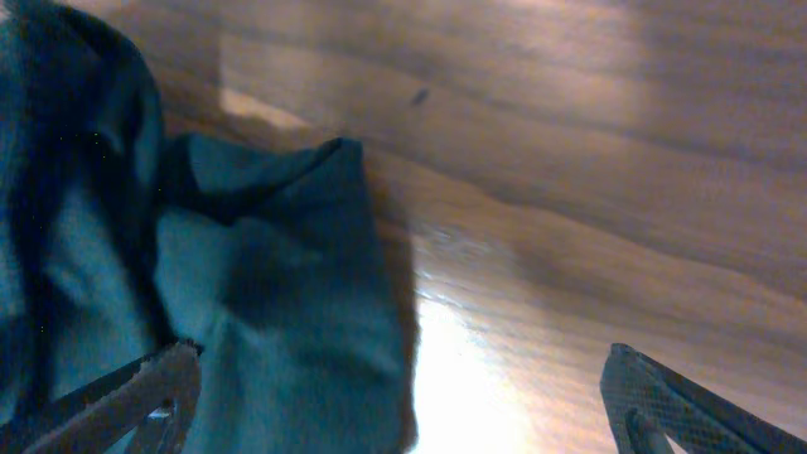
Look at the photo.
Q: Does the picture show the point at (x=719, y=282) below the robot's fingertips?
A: no
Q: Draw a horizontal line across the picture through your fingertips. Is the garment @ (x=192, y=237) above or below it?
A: above
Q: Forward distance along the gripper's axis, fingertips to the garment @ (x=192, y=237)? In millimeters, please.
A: 47 mm
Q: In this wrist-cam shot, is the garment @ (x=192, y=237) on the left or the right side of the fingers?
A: left
